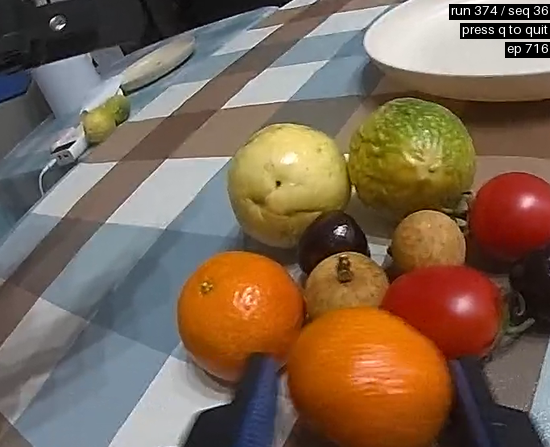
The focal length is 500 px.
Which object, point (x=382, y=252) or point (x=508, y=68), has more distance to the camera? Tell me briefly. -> Point (x=508, y=68) is the more distant one.
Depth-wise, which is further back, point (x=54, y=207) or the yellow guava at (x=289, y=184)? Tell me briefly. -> Point (x=54, y=207) is the farther one.
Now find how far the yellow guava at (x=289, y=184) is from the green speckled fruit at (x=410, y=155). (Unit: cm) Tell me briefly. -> Close to 4.2 centimeters.
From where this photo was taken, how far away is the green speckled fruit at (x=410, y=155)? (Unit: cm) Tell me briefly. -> Its depth is about 15.4 centimeters.
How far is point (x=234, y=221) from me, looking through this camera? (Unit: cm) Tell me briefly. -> I'd estimate 24.0 centimeters.
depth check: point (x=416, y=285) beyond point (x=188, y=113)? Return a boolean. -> False
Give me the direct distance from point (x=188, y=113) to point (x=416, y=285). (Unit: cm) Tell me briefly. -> The distance is about 31.2 centimeters.
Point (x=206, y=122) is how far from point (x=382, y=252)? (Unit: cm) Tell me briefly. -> Straight line: 22.1 centimeters.
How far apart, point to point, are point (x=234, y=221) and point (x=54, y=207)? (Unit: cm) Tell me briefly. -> Close to 21.0 centimeters.
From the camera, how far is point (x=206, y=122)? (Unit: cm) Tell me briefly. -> Close to 36.3 centimeters.
